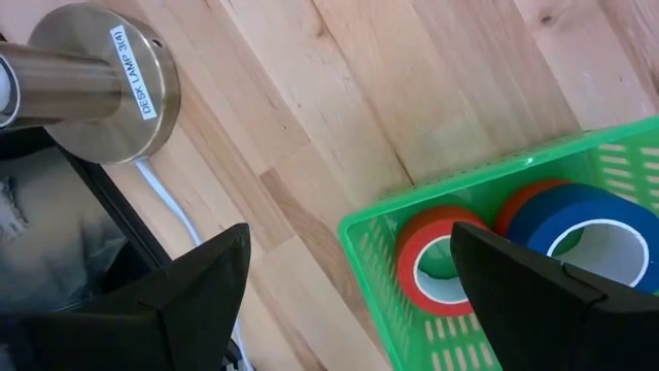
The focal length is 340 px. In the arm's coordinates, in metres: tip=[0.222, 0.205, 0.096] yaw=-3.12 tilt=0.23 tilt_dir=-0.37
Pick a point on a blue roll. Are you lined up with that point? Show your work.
Blue roll: at (614, 251)
Going straight down, the gripper lands at: (381, 168)
Error right in the picture ≈ 0.115 m
Error up in the picture ≈ -0.028 m
Picture right, in the arm's axes = (cos(yaw), sin(yaw)) = (cos(-3.12), sin(-3.12)) = (-1.000, -0.022)
Picture up, in the arm's axes = (-sin(yaw), cos(yaw)) = (0.022, -1.000)
Move = error right × picture right + error up × picture up = 0.115 × (-1.000, -0.022) + (-0.028) × (0.022, -1.000) = (-0.116, 0.025) m
Goal = tip + move = (0.222, 0.205) + (-0.116, 0.025) = (0.106, 0.230) m
Length of the move = √((-0.116)² + 0.025²) = 0.119 m
Lined up (within 0.02 m)? 0.119 ≥ 0.02, so no
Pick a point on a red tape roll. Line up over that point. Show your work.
Red tape roll: at (436, 295)
Going straight down, the gripper lands at: (381, 168)
Error right in the picture ≈ 0.036 m
Error up in the picture ≈ -0.066 m
Picture right, in the arm's axes = (cos(yaw), sin(yaw)) = (cos(-3.12), sin(-3.12)) = (-1.000, -0.022)
Picture up, in the arm's axes = (-sin(yaw), cos(yaw)) = (0.022, -1.000)
Move = error right × picture right + error up × picture up = 0.036 × (-1.000, -0.022) + (-0.066) × (0.022, -1.000) = (-0.037, 0.065) m
Goal = tip + move = (0.222, 0.205) + (-0.037, 0.065) = (0.185, 0.270) m
Length of the move = √((-0.037)² + 0.065²) = 0.075 m
Lined up before moving (within 0.02 m)? 0.075 ≥ 0.02, so no
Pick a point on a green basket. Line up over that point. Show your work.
Green basket: at (608, 159)
Going straight down, the gripper lands at: (381, 168)
Error right in the picture ≈ 0.121 m
Error up in the picture ≈ 0.011 m
Picture right, in the arm's axes = (cos(yaw), sin(yaw)) = (cos(-3.12), sin(-3.12)) = (-1.000, -0.022)
Picture up, in the arm's axes = (-sin(yaw), cos(yaw)) = (0.022, -1.000)
Move = error right × picture right + error up × picture up = 0.121 × (-1.000, -0.022) + 0.011 × (0.022, -1.000) = (-0.121, -0.014) m
Goal = tip + move = (0.222, 0.205) + (-0.121, -0.014) = (0.101, 0.191) m
Length of the move = √((-0.121)² + (-0.014)²) = 0.122 m
Lined up before moving (within 0.02 m)? 0.122 ≥ 0.02, so no
